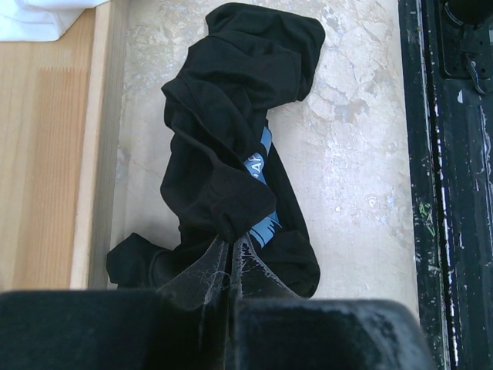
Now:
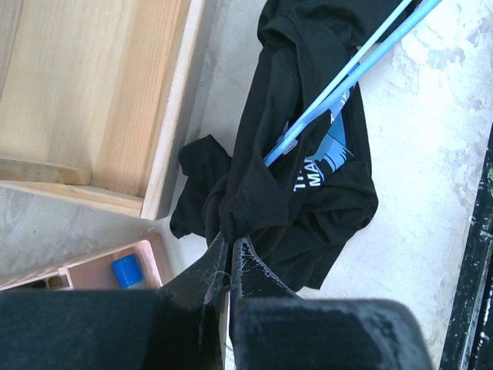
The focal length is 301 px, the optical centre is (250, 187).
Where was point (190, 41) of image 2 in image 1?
[92, 148]
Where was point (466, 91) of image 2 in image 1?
[378, 137]
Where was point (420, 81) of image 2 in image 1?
[334, 136]
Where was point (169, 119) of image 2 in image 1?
[81, 232]
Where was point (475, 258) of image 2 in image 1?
[431, 295]
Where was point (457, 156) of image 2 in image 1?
[386, 200]
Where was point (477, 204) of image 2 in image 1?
[417, 241]
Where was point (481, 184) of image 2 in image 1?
[415, 220]
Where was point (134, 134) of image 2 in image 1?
[52, 249]
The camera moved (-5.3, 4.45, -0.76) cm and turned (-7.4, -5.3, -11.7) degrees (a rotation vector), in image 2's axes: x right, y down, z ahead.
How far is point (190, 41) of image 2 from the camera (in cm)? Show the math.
In image 1: (92, 148)
Lens distortion: small
Without the rotation = (92, 148) rotated by (7.4, 5.3, 11.7) degrees = (136, 82)
Disparity in x = 136 - 190 = -54 px
Pixels from centre = 136 - 250 = -114 px
Depth = (focal length * move right - pixels from centre * move ahead) / disparity = (301 * (-5.3) - (-114) * (-0.76)) / (-54) = (-1595.3 - 86.64) / (-54) = -1681.94 / (-54) = 31.1 cm
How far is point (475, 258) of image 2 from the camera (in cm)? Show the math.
In image 1: (431, 295)
Lens distortion: small
Without the rotation = (431, 295) rotated by (7.4, 5.3, 11.7) degrees = (439, 295)
Disparity in y = 295 - 258 = 37 px
Pixels from centre = 295 - 187 = 108 px
Depth = (focal length * move down - pixels from centre * move ahead) / disparity = (301 * 4.45 - 108 * (-0.76)) / 37 = (1339.45 - (-82.08)) / 37 = 1421.53 / 37 = 38.4 cm
